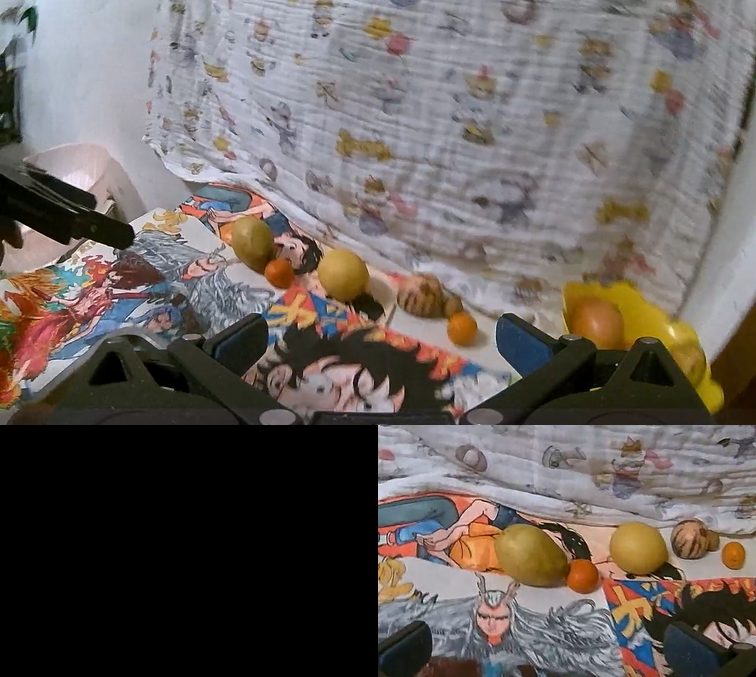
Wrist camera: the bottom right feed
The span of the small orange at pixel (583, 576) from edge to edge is 3.3 cm.
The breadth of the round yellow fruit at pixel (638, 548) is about 6.2 cm.
